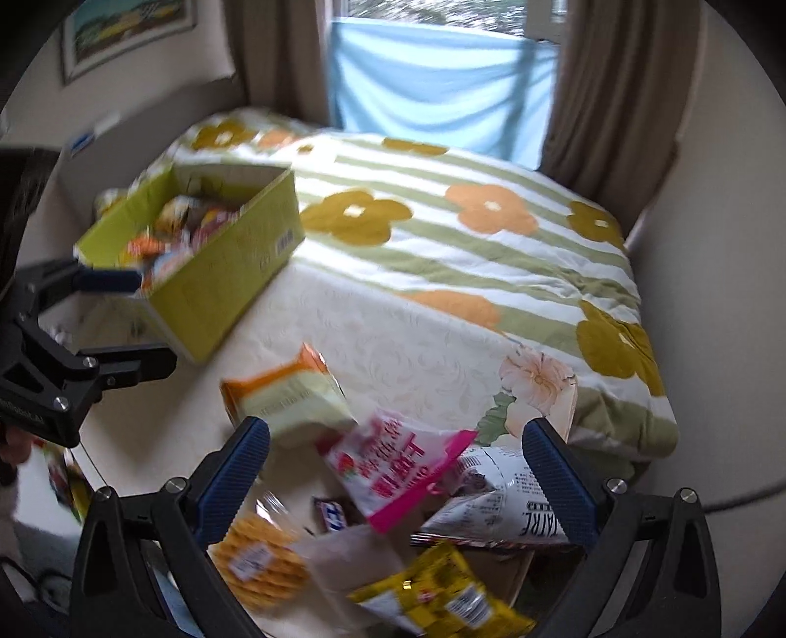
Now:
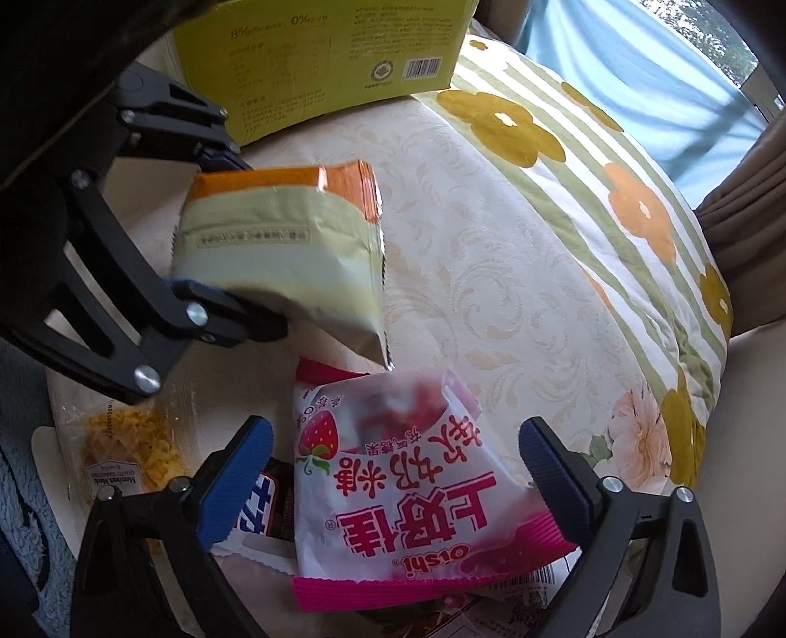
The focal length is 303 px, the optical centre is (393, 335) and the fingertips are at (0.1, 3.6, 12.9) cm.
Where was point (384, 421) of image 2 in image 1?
[366, 442]
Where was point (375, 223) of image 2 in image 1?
[326, 372]
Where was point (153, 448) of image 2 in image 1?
[268, 530]
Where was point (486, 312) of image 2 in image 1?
[392, 372]
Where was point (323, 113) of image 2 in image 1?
[246, 303]
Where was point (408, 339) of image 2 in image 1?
[361, 406]
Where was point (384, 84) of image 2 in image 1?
[269, 266]
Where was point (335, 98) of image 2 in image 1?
[249, 293]
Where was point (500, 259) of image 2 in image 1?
[386, 340]
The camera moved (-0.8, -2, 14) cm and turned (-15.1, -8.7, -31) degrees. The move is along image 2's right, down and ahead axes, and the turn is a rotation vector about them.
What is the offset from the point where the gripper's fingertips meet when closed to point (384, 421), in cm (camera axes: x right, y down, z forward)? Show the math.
Match in image 1: (366, 442)
Lens distortion: small
Without the rotation = (366, 442) rotated by (15.1, 8.7, 31) degrees = (383, 346)
Disparity in y = 346 - 421 = -75 px
Pixels from centre = 346 - 335 = 11 px
Depth = (focal length * move down - pixels from centre * move ahead) / disparity = (303 * (-2) - 11 * 14) / (-75) = (-606 - 154) / (-75) = -760 / (-75) = 10.1 cm
Right of the camera = (x - centre x) * depth / focal length = (384 - 393) * 10.1 / 303 = -0.3 cm
Down from the camera = (y - centre y) * depth / focal length = (421 - 335) * 10.1 / 303 = 2.9 cm
From the fingertips = (right, down, depth) - fingertips = (-0.3, 2.9, 10.1) - (0.1, 3.6, 12.9) = (-0.4, -0.7, -2.8) cm
Would closing now pinch that exact spot? maybe
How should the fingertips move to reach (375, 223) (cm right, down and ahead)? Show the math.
Match in image 1: (326, 372)
Lens distortion: too large to triangulate
Depth by eye: about 11.7 cm
Right of the camera: about -0.7 cm
Down from the camera: about -4.6 cm
From the fingertips = (right, down, depth) - fingertips = (-0.7, -4.6, 11.7) - (0.1, 3.6, 12.9) = (-0.8, -8.2, -1.2) cm
Would closing now pinch that exact spot? no
